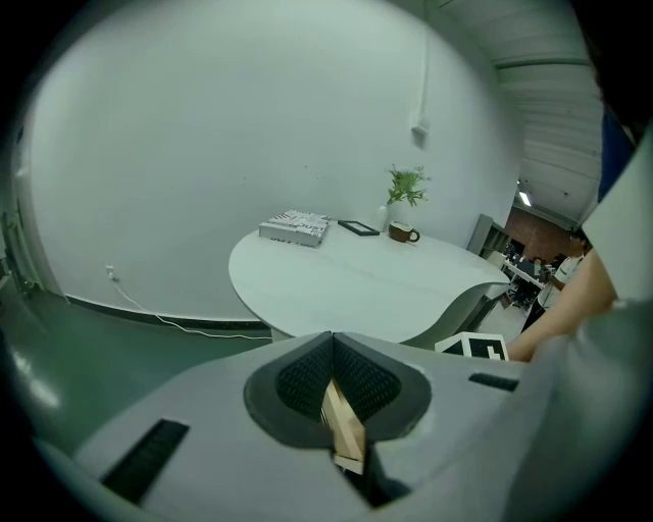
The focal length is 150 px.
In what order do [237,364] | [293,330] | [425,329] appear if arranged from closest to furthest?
[237,364], [293,330], [425,329]

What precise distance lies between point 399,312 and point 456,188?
113.1cm

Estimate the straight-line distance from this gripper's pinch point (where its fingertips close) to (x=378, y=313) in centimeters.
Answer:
13.7

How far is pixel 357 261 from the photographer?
0.374 metres

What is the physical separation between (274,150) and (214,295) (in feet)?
2.570

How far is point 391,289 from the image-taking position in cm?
28.8

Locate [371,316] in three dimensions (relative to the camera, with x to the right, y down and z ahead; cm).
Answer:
(6.5, 8.6, 21.8)

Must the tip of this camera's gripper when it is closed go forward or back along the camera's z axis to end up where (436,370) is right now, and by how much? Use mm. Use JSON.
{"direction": "back", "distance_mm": 62}

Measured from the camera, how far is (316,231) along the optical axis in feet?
1.328

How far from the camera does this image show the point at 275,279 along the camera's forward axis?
258mm

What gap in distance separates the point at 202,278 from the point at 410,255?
0.953m

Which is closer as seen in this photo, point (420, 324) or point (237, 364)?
point (237, 364)

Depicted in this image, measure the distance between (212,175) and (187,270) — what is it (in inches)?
19.14

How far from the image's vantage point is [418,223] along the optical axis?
2.842 ft

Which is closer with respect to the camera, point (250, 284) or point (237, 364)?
point (237, 364)

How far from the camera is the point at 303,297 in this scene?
23.2 cm

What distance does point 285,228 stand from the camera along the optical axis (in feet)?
1.271

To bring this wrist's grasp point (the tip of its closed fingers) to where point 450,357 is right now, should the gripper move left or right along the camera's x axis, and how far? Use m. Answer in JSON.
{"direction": "right", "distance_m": 0.049}

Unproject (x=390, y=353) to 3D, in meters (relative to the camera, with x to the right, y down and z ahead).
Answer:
(0.031, 0.047, 0.067)

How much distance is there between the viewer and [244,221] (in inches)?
23.81

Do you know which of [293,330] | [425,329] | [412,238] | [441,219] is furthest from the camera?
[441,219]

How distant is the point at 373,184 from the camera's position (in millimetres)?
679

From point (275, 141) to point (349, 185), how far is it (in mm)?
360

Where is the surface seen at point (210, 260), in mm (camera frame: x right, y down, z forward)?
(-567, 6, 636)

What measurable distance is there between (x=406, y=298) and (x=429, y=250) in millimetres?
432

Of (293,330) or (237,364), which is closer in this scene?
(237,364)

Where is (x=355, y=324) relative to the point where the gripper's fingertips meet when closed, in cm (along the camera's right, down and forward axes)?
(2.9, 3.7, 9.0)
